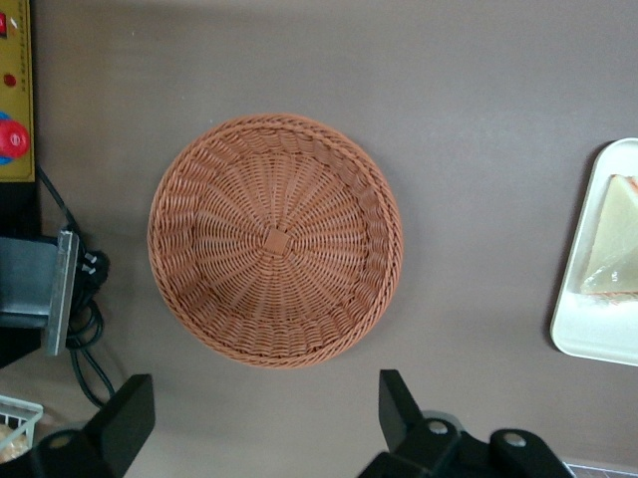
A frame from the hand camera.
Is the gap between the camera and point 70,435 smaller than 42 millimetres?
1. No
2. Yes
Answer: 1.
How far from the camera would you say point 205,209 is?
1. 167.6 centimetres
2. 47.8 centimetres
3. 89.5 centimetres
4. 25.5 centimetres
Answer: 2.
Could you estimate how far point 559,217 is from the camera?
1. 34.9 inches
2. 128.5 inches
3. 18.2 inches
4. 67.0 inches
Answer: 3.
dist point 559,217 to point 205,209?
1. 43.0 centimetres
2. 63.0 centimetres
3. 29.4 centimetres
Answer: 1.
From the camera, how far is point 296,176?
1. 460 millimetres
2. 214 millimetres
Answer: 1.
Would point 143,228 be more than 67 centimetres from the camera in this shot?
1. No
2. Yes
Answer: 1.
